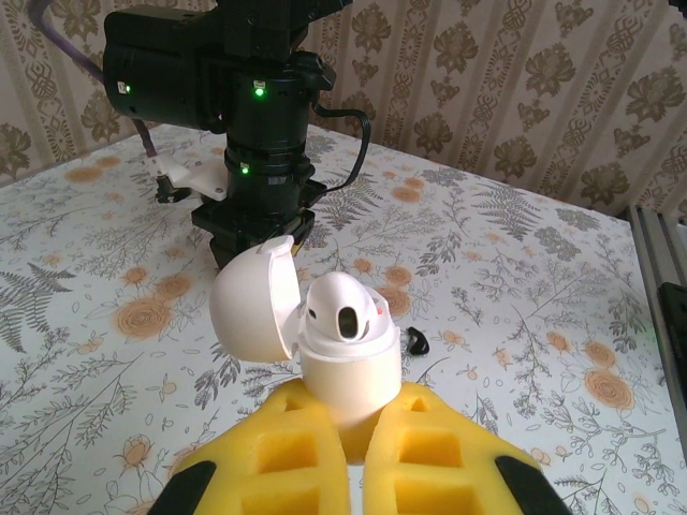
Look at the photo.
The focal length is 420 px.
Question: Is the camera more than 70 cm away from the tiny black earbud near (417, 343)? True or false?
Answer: false

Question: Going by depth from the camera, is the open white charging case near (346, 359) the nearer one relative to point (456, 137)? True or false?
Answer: true

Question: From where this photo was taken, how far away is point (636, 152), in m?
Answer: 0.607 m

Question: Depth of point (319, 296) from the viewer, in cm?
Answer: 8.0 cm

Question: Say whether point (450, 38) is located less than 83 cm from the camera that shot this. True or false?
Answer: true

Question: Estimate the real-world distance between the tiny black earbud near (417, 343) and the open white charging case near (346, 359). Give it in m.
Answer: 0.295 m

